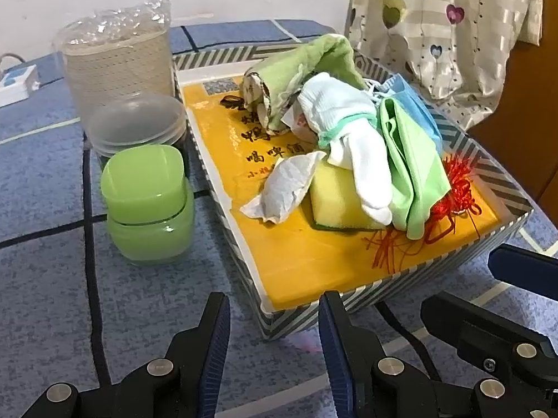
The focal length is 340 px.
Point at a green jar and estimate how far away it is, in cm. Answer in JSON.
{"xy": [147, 190], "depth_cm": 16.9}
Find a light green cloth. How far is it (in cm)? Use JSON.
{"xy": [415, 163], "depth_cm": 21.9}
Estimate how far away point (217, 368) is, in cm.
9.0
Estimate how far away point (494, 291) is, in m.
0.20
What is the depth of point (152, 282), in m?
0.20
